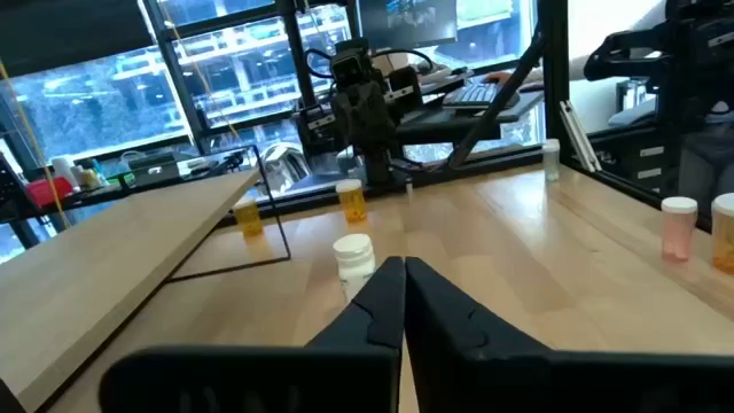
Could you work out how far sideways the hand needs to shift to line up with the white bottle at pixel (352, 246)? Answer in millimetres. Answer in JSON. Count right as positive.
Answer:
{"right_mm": -30}
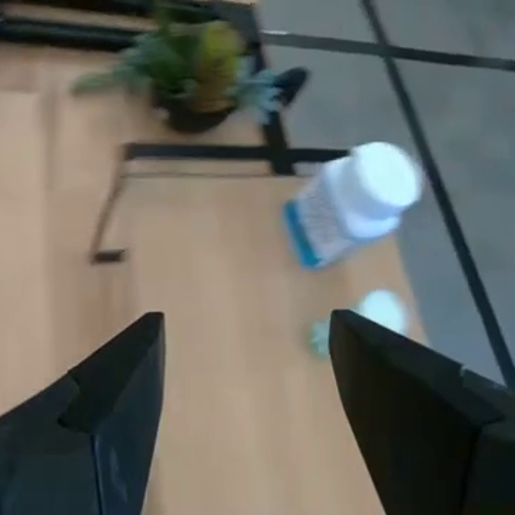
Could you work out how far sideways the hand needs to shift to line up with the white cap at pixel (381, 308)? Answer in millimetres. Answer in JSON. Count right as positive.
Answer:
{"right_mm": 79}
